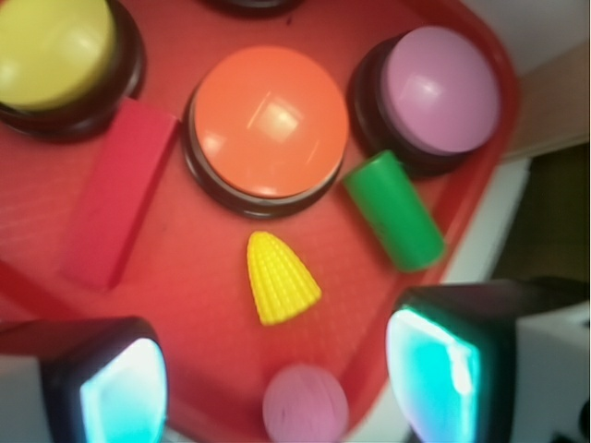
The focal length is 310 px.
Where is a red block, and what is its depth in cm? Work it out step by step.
Location: (112, 208)
Endpoints: (82, 283), (150, 107)
Apparent span = √((150 − 82)² + (283 − 107)²) = 189 px
Actual span ≈ 9.1 cm
Distance from the camera = focal length × actual span ÷ apparent span = 310 × 9.1 ÷ 189 = 14.9 cm
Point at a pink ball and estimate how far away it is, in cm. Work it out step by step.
Location: (305, 401)
Endpoints: (263, 403), (346, 403)
Apparent span = 346 − 263 = 83 px
Actual span ≈ 3.9 cm
Distance from the camera = focal length × actual span ÷ apparent span = 310 × 3.9 ÷ 83 = 14.6 cm
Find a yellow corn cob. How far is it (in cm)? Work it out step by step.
Location: (283, 286)
Endpoints: (270, 234), (293, 316)
Apparent span = √((293 − 270)² + (316 − 234)²) = 85 px
Actual span ≈ 4.1 cm
Distance from the camera = focal length × actual span ÷ apparent span = 310 × 4.1 ÷ 85 = 15.0 cm
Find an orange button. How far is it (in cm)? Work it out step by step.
Location: (270, 110)
Endpoints: (194, 122), (347, 122)
Apparent span = 347 − 194 = 153 px
Actual span ≈ 7.1 cm
Distance from the camera = focal length × actual span ÷ apparent span = 310 × 7.1 ÷ 153 = 14.4 cm
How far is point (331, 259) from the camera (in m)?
0.18
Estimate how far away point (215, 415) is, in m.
0.15
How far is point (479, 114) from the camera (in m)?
0.16
